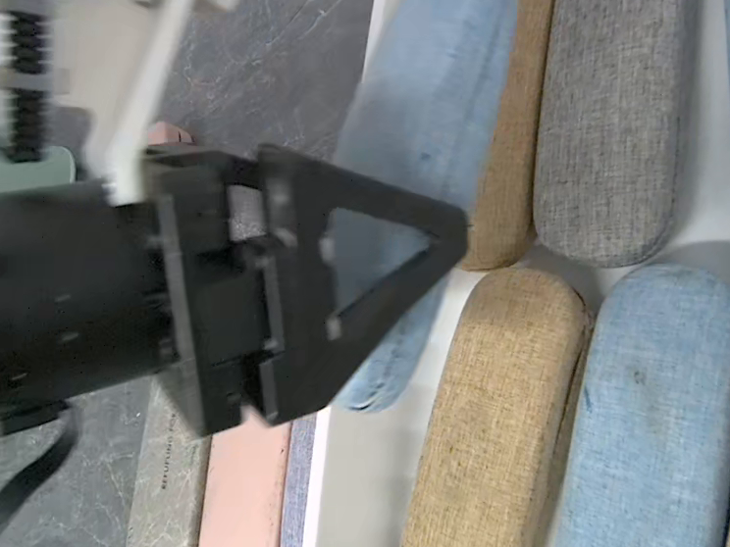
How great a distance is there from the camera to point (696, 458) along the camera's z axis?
229 millimetres

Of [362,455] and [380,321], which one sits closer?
[380,321]

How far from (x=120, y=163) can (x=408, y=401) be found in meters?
0.19

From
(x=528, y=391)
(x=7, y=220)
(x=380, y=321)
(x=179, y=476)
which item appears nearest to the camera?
(x=7, y=220)

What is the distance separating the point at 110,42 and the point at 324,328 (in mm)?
96

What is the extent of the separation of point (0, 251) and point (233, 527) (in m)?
0.26

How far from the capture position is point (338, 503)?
299 millimetres

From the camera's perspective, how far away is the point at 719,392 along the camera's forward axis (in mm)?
230

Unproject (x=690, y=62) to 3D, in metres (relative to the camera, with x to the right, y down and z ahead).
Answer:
(0.139, -0.084, 0.279)

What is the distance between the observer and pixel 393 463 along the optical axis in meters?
0.32

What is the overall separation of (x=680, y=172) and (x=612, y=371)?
8.4cm

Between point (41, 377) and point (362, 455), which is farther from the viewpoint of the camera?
point (362, 455)

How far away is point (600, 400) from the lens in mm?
260

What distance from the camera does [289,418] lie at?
6.88 inches

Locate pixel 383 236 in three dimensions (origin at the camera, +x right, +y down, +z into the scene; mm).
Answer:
(6, -11, 208)

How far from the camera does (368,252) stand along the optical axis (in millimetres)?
207

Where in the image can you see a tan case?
(518, 99)

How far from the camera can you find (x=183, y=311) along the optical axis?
0.530 ft
